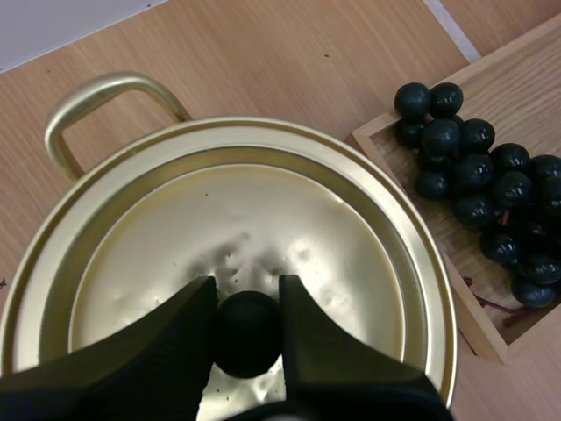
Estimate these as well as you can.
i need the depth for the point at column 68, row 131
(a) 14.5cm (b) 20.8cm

(b)

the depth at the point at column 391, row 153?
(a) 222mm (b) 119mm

(a)

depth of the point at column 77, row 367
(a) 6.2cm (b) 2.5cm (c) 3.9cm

(a)

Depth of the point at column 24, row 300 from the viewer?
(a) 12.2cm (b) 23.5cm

(a)

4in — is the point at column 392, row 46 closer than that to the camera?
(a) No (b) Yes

(a)

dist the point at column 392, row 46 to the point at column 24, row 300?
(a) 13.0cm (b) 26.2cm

(b)

